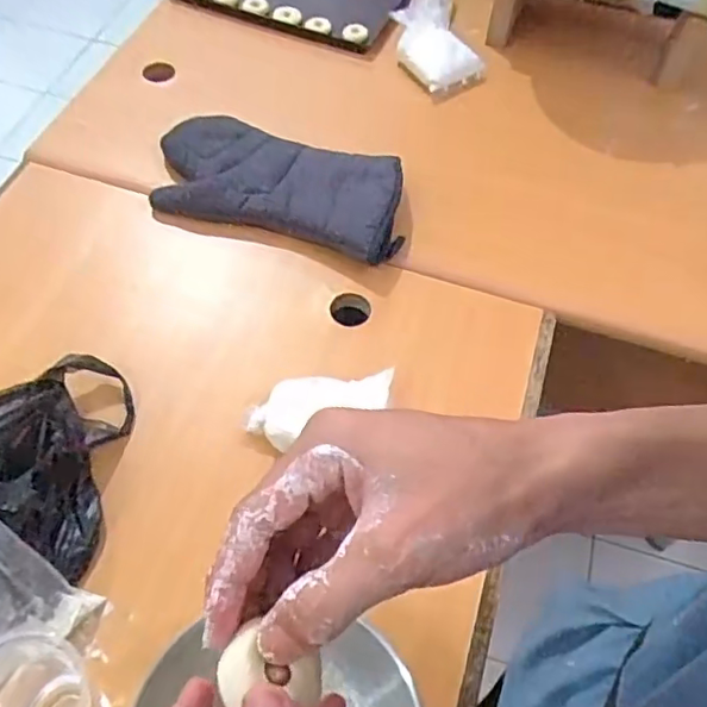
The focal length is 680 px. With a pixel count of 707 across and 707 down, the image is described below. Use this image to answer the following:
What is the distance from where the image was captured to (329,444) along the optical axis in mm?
248

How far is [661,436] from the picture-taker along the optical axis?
263 millimetres

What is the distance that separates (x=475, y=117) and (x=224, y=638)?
1.067m

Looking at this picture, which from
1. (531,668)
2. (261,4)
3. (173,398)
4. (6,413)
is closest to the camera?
(531,668)

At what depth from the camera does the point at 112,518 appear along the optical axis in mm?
677

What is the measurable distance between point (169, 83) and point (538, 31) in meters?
0.614

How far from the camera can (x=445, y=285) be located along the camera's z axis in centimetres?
84.8

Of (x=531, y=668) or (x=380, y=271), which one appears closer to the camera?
(x=531, y=668)

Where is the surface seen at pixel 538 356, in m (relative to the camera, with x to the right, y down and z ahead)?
(0.221, 0.004, 0.814)

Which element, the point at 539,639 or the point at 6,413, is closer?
the point at 539,639

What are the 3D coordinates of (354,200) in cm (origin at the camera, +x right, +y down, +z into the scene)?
(0.1, -19.5, 87.0)

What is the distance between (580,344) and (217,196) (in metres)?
0.495

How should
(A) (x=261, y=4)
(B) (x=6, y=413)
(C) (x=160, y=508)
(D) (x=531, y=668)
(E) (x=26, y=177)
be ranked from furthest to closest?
1. (A) (x=261, y=4)
2. (E) (x=26, y=177)
3. (C) (x=160, y=508)
4. (B) (x=6, y=413)
5. (D) (x=531, y=668)

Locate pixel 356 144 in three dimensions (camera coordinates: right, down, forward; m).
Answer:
(0.006, -0.390, 1.273)

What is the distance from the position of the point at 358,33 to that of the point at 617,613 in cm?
97.9

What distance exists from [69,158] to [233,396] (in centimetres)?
43.1

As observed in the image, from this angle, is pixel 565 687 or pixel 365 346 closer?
pixel 565 687

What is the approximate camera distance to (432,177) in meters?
1.258

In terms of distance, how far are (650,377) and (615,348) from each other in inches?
2.09

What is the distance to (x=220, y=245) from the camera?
86.6 cm

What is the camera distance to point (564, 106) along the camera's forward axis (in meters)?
1.100

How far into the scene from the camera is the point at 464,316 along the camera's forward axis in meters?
0.836

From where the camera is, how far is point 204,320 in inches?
32.98
